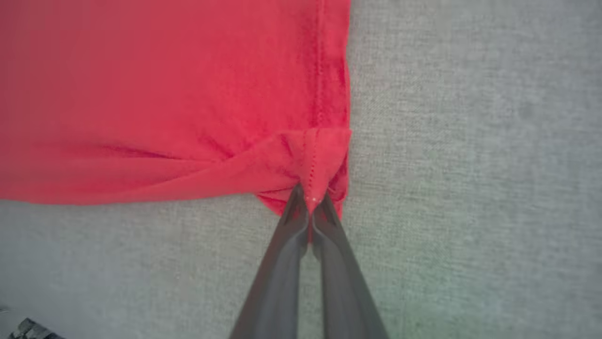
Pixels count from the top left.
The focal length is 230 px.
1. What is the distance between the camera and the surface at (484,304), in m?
0.083 meters
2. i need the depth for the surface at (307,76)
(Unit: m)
0.106 meters
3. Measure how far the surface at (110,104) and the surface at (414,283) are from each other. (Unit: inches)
6.9 inches
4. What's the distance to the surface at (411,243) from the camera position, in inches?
3.6 inches
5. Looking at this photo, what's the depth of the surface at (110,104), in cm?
12.7 centimeters
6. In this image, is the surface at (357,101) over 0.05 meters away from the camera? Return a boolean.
true
